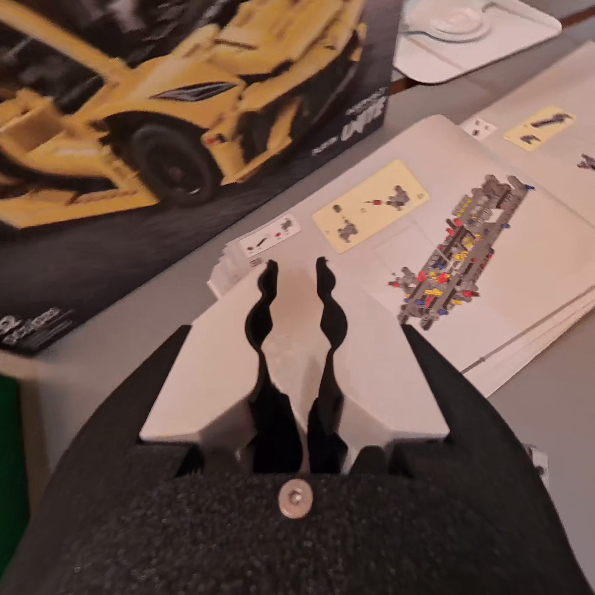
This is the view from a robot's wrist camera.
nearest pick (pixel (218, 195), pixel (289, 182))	pixel (218, 195)
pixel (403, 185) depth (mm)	245
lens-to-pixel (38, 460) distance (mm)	189
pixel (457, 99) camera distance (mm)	317
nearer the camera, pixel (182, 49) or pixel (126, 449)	pixel (126, 449)
